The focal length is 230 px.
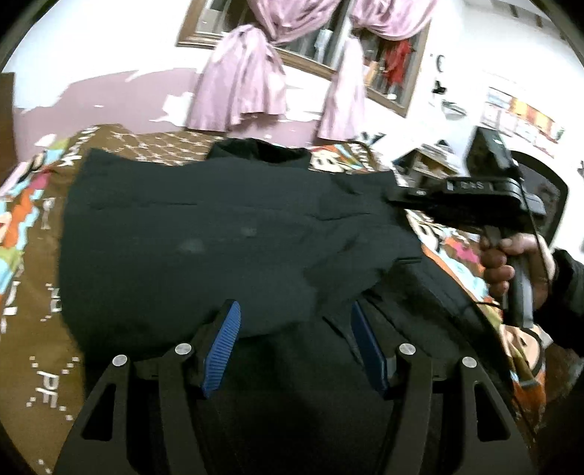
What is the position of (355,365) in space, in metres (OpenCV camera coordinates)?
(0.056, 0.112, 0.172)

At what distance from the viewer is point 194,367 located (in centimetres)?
6.4

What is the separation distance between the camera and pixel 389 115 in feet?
4.811

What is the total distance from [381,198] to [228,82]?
939mm

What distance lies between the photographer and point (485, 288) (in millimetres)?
510

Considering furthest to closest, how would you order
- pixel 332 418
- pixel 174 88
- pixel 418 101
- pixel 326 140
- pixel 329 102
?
1. pixel 418 101
2. pixel 326 140
3. pixel 329 102
4. pixel 174 88
5. pixel 332 418

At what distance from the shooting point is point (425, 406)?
42mm

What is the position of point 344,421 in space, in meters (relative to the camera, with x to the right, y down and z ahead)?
(0.040, 0.141, 0.128)

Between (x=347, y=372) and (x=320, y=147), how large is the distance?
1.191 m

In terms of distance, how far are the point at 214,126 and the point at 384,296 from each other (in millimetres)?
998

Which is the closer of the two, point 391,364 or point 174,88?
point 391,364

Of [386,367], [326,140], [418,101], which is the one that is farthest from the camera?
[418,101]

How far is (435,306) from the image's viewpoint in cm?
24.7

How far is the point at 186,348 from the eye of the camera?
7.0 centimetres

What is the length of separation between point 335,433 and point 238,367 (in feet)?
0.302

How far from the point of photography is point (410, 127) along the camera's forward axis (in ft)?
5.455

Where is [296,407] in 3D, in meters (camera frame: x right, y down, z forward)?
(0.003, 0.123, 0.132)

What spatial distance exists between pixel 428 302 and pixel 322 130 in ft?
4.013

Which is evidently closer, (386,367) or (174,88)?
(386,367)

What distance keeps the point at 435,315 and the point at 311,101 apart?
126.6cm

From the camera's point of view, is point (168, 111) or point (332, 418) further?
point (168, 111)

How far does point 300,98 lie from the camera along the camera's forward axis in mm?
1096

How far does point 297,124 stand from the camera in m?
1.198
